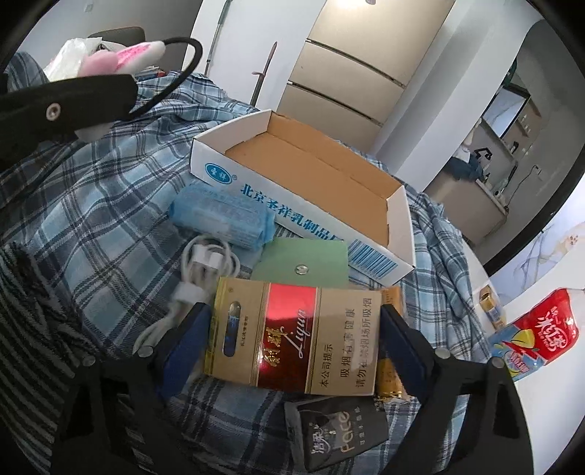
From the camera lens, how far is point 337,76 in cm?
82.4

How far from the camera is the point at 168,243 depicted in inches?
6.00

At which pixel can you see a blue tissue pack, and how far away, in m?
(222, 218), 0.156 m

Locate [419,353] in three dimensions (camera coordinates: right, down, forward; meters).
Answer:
(0.049, 0.042, 0.069)

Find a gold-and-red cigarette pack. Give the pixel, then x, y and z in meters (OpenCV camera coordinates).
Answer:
(293, 339), at (0.001, 0.047, 0.103)

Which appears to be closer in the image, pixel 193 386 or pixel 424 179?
pixel 193 386

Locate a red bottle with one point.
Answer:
(536,333)

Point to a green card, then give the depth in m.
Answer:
(303, 262), 0.168 m

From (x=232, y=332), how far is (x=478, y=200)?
169.6 centimetres

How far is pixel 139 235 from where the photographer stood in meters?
0.148

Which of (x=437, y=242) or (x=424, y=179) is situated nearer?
(x=437, y=242)

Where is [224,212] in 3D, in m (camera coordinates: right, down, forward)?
(-0.049, -0.023, 0.158)

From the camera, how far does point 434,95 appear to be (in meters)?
0.930

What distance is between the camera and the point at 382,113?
915 millimetres

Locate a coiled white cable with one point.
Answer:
(204, 262)

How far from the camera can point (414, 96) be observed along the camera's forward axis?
3.811 feet

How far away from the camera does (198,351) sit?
90 mm

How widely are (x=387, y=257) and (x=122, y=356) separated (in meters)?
0.215

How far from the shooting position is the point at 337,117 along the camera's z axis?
0.979m

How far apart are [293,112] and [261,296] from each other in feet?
3.689

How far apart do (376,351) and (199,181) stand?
0.676ft

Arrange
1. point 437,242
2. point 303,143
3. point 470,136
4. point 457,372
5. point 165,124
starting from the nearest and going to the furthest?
point 457,372 → point 165,124 → point 437,242 → point 303,143 → point 470,136

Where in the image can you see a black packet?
(336,435)
